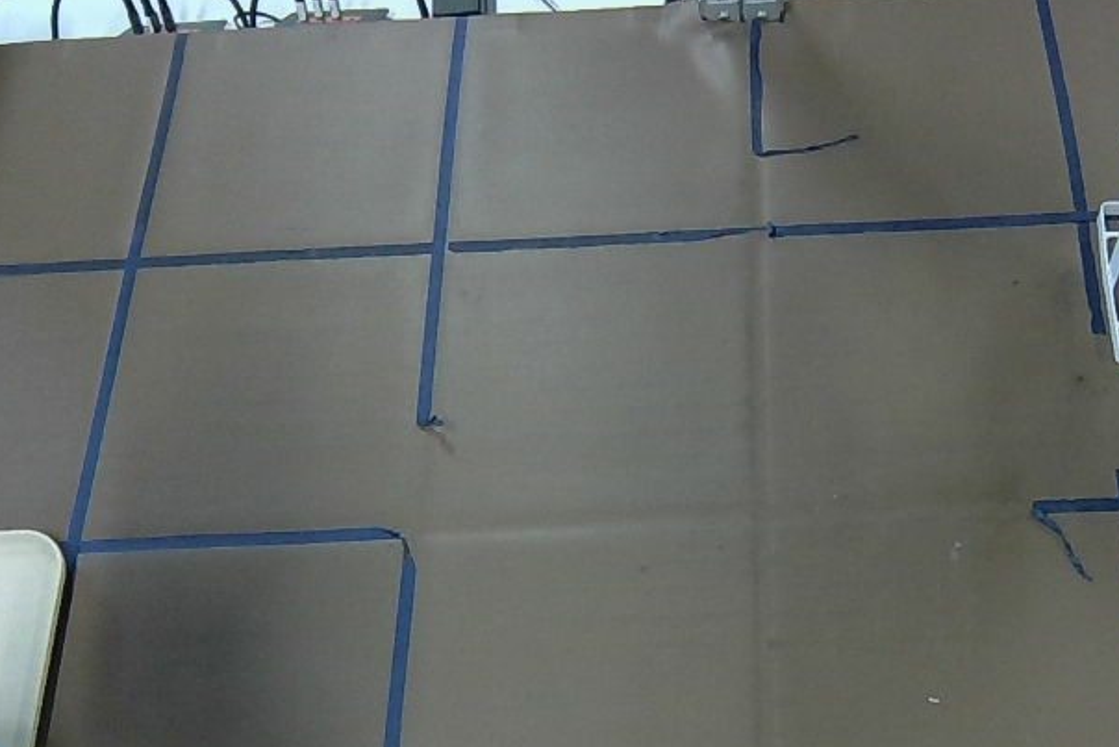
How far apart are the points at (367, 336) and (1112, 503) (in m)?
0.551
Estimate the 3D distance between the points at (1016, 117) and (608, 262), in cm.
34.0
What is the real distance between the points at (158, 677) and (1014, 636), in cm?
56.7
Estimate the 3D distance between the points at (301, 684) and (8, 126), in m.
0.587
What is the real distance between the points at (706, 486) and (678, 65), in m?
0.381
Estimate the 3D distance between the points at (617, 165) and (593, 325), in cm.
14.9
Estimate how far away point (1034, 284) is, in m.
0.950
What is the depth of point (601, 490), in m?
0.900
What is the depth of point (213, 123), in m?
1.059
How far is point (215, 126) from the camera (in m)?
1.056
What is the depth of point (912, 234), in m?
0.976
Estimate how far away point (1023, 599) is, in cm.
85.5
